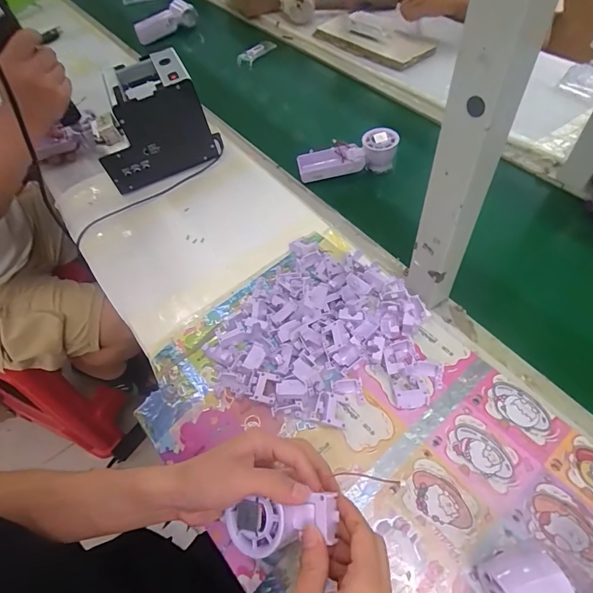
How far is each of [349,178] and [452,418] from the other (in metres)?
0.435

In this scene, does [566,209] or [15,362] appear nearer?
[566,209]

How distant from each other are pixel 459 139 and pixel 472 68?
0.177 feet

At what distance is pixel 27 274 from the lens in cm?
85.8

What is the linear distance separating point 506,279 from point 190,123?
64.4cm

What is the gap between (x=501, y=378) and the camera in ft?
1.473

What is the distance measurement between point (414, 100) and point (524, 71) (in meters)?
0.594

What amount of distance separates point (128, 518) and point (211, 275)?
32.2cm

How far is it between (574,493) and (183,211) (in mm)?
622

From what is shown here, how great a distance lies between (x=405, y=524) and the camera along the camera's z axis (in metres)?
0.383

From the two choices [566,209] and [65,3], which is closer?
[566,209]

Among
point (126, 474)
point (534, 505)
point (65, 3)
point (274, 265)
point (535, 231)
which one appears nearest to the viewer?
point (126, 474)

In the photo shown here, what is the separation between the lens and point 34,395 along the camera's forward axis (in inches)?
37.01

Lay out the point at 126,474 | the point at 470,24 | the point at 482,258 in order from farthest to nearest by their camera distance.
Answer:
the point at 482,258
the point at 126,474
the point at 470,24

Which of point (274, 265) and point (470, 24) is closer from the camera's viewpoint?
point (470, 24)

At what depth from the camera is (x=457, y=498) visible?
0.390 metres

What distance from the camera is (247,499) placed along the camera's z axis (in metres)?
0.322

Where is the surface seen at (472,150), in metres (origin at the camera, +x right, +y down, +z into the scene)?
(0.141, -0.117, 0.322)

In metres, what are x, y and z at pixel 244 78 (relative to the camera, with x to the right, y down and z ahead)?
(-0.132, -0.549, 1.014)

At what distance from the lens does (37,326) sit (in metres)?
0.751

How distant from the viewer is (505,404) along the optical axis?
1.418ft

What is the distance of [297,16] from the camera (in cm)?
108.0

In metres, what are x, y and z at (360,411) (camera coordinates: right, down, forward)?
(0.071, 0.127, 0.444)
